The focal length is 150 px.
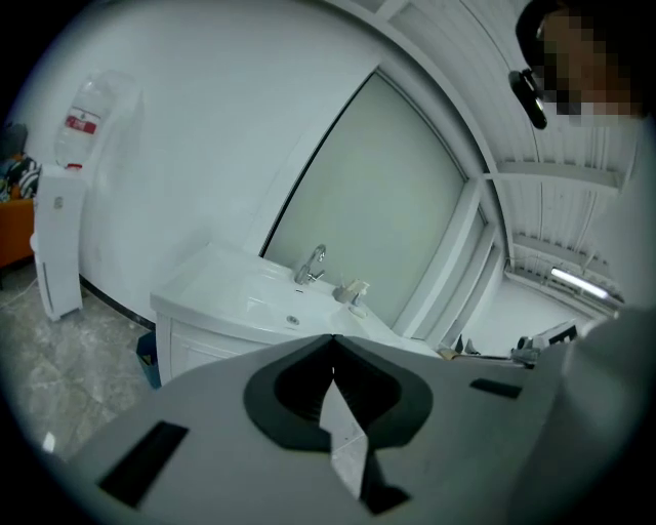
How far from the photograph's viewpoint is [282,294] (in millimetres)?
700

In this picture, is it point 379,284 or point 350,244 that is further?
point 379,284

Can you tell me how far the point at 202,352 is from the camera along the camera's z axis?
34.9 cm

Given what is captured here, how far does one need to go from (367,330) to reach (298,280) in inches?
17.81

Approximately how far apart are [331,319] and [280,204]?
66.9 cm

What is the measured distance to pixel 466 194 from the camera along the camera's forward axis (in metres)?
1.41

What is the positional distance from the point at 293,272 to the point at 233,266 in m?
0.34

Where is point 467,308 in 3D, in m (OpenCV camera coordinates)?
(2.482, 0.850, 2.218)

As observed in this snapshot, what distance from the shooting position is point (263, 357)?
70 mm

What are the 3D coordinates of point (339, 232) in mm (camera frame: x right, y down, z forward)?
(58, -205, 1065)

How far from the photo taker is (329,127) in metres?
0.81

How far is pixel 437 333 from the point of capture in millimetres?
1998

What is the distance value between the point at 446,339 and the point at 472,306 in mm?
776

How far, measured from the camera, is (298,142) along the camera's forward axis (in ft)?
2.22

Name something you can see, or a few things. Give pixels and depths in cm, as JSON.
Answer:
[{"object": "faucet", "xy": [304, 273], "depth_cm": 84.6}]

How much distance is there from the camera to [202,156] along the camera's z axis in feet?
1.76

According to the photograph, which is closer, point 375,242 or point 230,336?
point 230,336

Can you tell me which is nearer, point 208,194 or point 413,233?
point 208,194
